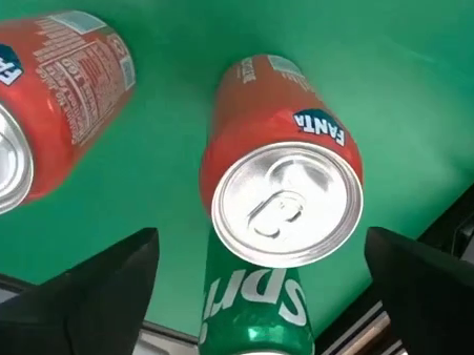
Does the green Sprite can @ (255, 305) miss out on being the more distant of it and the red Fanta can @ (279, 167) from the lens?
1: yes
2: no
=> 2
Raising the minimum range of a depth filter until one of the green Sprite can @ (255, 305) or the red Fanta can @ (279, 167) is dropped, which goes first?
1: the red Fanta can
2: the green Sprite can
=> 1
